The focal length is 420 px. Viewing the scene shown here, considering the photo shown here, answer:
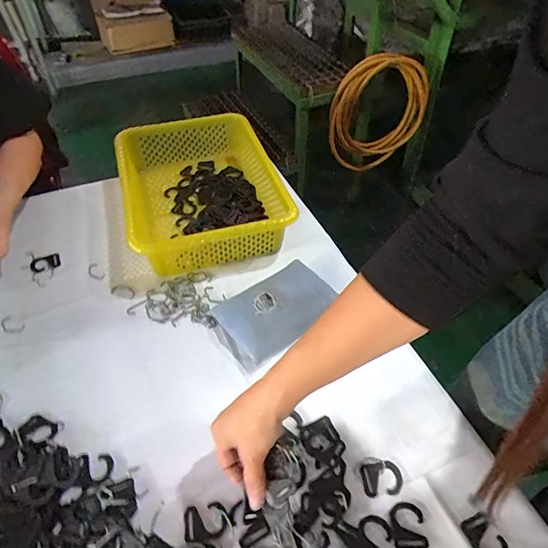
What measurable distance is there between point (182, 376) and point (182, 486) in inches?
5.36

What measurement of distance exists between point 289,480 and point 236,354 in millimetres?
175

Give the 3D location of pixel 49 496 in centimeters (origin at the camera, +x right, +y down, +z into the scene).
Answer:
(-23.5, 23.3, 43.8)

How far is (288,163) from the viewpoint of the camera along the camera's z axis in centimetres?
153.0

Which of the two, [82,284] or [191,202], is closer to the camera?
[82,284]

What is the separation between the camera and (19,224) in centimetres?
71.1

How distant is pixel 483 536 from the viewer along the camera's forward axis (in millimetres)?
426

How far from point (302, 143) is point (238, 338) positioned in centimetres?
107.0

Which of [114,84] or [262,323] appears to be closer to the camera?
[262,323]

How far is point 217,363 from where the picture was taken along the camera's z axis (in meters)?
0.562

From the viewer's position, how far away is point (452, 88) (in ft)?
4.988

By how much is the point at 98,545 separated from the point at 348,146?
1407mm

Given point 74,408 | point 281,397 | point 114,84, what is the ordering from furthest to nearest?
1. point 114,84
2. point 74,408
3. point 281,397

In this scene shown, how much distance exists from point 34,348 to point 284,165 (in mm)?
1158

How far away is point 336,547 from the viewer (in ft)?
1.370

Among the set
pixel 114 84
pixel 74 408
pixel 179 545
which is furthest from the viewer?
pixel 114 84

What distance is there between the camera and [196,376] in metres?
0.549

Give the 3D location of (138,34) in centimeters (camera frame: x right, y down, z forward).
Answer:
(-73.5, -130.4, 227.0)

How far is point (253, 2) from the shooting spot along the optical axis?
1.965m

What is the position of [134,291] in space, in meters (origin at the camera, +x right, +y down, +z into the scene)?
(-0.214, 0.027, 0.642)

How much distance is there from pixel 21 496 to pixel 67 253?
0.401 m

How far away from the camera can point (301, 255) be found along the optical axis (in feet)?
2.274

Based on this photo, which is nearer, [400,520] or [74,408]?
[400,520]
